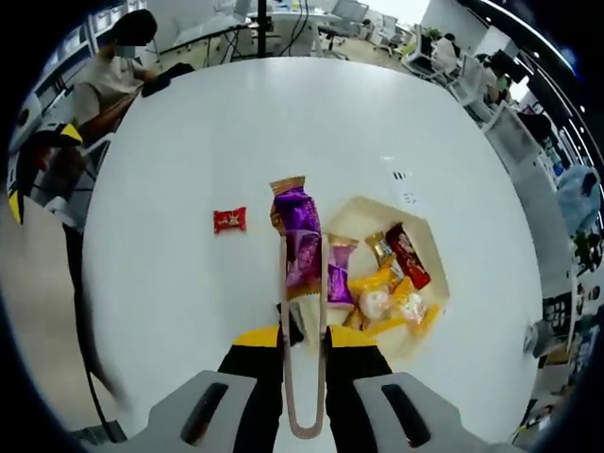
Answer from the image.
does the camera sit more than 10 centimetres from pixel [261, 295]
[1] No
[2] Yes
2
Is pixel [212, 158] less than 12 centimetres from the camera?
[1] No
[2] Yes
1
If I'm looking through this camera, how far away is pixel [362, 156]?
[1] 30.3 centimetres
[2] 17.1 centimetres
1
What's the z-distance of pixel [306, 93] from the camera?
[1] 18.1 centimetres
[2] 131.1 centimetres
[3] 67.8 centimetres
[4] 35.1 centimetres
4
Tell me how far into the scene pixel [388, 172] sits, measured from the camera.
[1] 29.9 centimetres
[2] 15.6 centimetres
1
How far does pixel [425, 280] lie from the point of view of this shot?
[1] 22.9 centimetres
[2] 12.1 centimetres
1
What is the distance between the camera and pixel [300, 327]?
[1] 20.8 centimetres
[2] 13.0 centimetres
1
